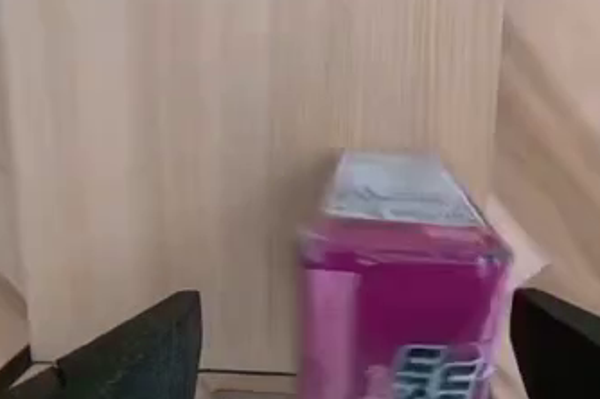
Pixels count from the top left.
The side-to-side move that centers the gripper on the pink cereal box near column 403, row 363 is 9 mm right.
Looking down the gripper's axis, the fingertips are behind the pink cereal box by 6 mm.
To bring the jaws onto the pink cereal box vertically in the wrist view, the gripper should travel 16 mm down.
